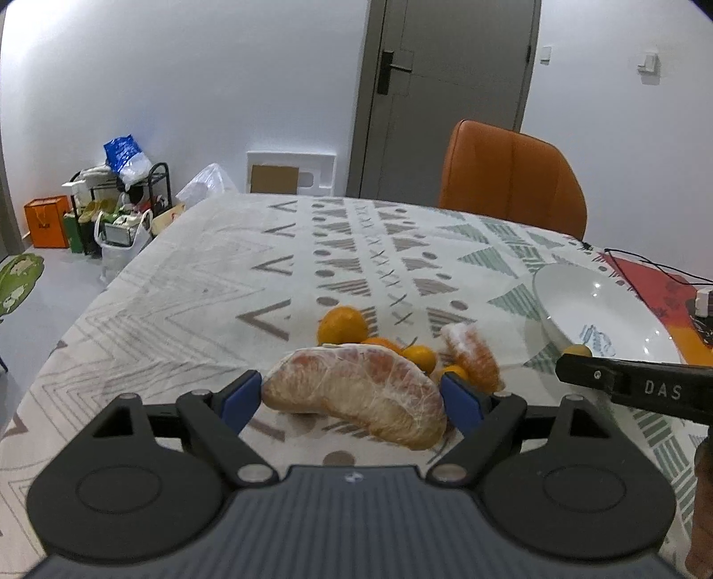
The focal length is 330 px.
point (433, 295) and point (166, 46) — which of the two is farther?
point (166, 46)

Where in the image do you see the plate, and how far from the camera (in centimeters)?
[553, 290], 31.7 centimeters

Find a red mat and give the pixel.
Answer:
(660, 290)

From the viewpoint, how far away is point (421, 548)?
4.0 cm

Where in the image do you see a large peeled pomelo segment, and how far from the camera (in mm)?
(357, 394), 138 mm

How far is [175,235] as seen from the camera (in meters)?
0.363

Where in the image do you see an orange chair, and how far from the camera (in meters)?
(513,178), 0.755 meters

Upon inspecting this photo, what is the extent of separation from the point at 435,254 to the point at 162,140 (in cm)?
172.7

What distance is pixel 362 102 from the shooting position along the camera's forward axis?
4.620ft

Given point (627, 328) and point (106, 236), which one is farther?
point (106, 236)

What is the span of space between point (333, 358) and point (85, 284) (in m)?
1.876

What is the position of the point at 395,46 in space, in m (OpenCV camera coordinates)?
(0.202, -1.200, 1.240)

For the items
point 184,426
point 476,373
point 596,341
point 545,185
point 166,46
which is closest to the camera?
point 184,426

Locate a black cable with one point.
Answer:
(631, 254)

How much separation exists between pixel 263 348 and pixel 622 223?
1.216 metres

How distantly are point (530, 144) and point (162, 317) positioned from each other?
910 millimetres

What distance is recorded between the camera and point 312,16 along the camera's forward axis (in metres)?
1.136

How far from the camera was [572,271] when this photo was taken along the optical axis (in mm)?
336

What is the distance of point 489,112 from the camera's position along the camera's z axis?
1431mm

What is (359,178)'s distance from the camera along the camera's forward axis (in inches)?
64.52

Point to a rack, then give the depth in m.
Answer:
(163, 177), 1.519 m

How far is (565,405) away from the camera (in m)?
0.082

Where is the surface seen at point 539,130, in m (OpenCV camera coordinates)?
(0.923, -0.832, 1.303)
